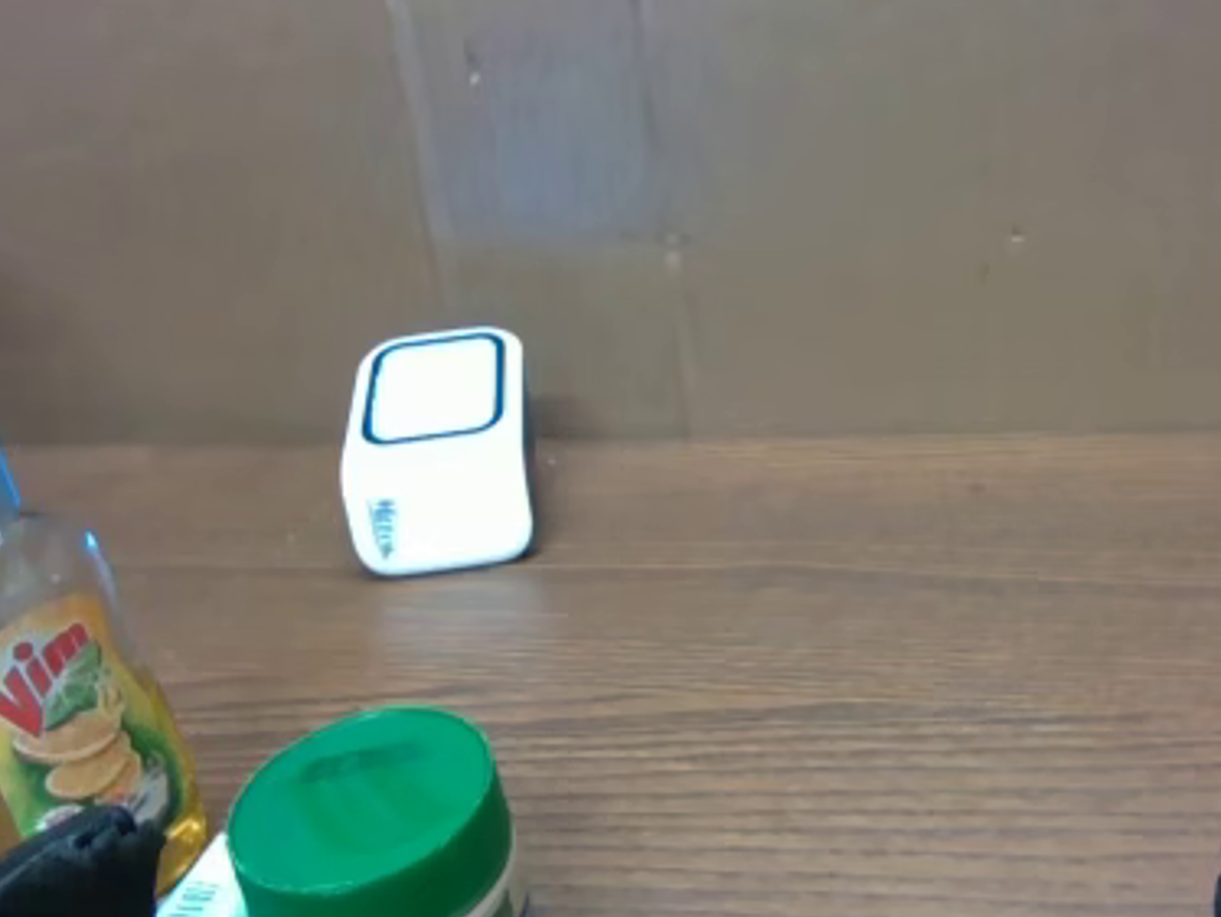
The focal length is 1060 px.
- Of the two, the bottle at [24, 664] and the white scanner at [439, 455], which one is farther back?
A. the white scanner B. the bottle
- A
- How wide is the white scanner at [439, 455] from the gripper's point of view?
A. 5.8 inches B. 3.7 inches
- B
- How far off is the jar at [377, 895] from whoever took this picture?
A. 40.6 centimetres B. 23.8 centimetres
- B
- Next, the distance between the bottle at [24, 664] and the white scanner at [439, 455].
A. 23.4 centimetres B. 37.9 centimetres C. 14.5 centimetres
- A
